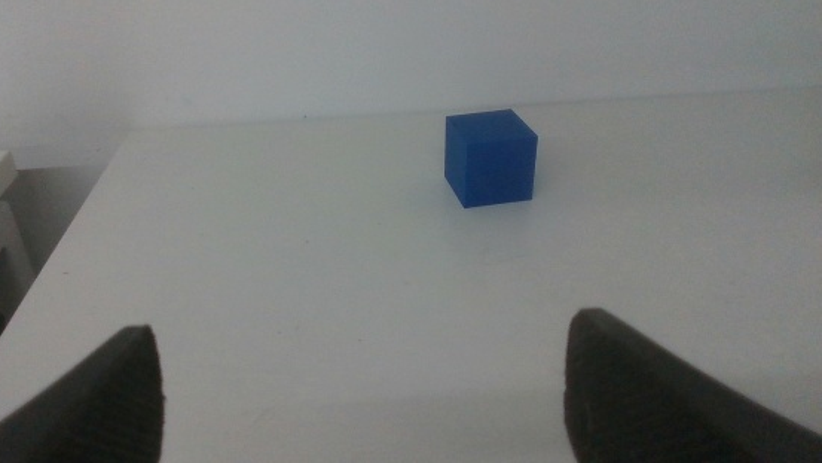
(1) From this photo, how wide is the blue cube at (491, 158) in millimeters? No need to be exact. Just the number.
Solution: 65
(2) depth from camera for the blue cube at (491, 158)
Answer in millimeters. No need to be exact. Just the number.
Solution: 464
